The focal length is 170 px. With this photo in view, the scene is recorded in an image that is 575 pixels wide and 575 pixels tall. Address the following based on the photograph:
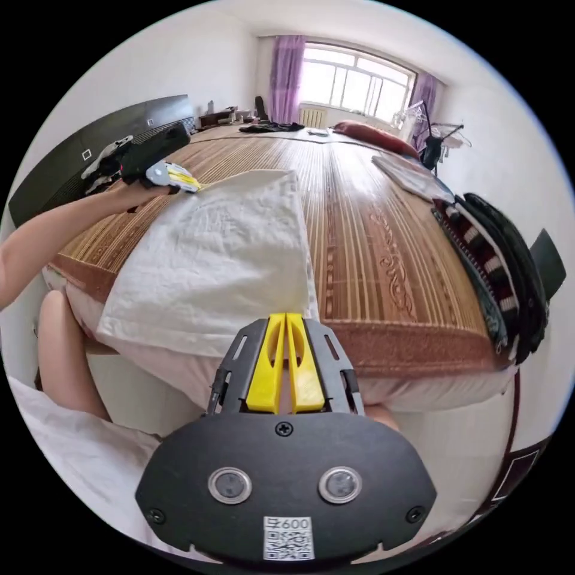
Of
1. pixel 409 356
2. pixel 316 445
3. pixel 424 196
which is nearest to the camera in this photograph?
pixel 316 445

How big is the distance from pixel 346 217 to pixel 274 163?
0.416 m

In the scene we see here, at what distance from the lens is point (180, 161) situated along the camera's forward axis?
0.599 meters

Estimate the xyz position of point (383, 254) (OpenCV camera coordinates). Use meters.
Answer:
(0.191, -0.084, 0.305)

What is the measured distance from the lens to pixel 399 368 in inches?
8.05

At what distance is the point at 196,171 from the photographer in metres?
0.512

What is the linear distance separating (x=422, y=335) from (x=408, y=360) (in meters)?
0.050

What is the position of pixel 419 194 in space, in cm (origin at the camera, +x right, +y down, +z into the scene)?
(55.1, -42.5, 50.8)

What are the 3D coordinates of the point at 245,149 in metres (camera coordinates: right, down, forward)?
(-0.221, -0.754, 0.663)

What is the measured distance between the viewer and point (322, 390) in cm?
6.3

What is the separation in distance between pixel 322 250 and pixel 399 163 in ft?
3.273

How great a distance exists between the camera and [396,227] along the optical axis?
0.351m

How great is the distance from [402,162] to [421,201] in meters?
0.578

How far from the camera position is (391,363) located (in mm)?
209

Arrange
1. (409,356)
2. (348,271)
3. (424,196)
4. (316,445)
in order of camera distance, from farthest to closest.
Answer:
(424,196) → (348,271) → (409,356) → (316,445)

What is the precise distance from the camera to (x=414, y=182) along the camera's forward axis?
56.0 cm

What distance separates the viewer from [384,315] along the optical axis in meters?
0.242

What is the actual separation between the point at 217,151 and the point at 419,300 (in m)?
1.075

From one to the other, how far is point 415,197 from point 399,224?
34.0 centimetres

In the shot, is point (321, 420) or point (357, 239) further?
point (357, 239)

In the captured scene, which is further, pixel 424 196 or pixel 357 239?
pixel 424 196

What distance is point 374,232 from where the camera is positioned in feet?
1.109

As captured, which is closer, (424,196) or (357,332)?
(357,332)
